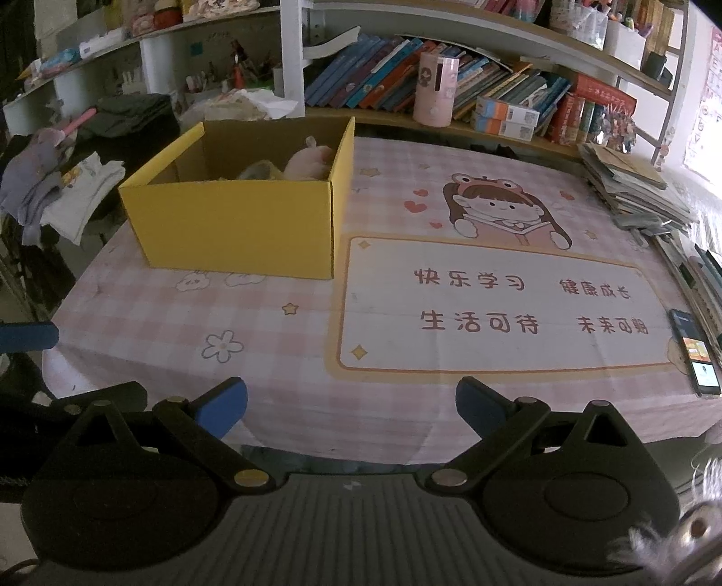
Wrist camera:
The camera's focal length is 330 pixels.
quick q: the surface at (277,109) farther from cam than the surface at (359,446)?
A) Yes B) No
A)
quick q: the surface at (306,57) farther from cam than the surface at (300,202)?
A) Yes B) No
A)
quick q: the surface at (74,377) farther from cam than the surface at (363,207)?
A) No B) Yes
A)
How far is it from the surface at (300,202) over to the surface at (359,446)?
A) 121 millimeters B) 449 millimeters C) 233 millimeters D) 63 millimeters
C)
